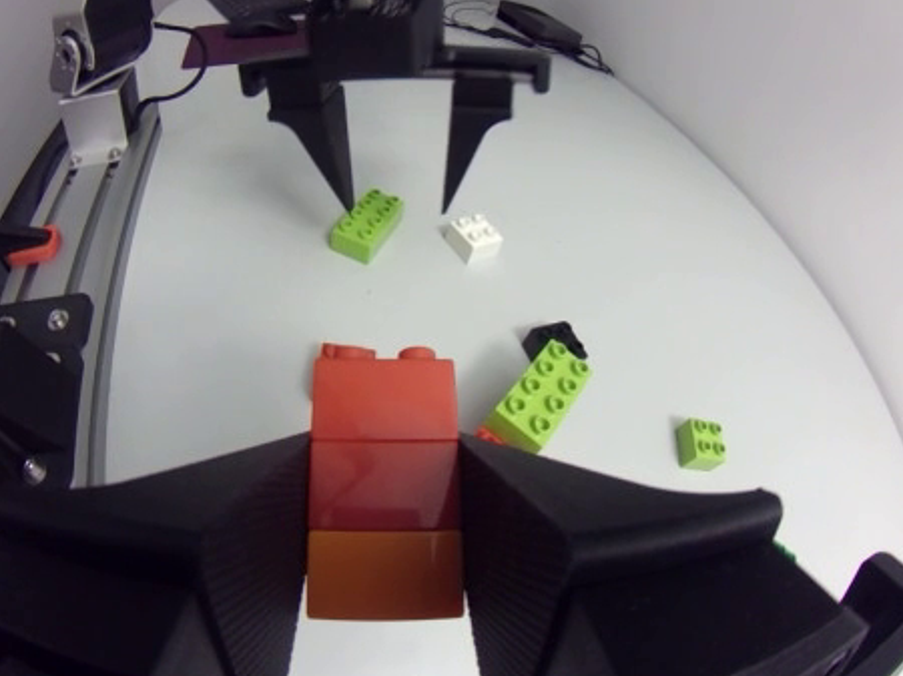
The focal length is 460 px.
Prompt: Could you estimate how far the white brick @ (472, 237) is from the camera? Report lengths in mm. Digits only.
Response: 335

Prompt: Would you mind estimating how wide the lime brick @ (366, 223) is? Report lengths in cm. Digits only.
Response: 4

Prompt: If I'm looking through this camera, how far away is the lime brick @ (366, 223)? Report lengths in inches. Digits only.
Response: 13

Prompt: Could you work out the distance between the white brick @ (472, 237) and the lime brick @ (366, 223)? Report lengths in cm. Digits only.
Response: 8

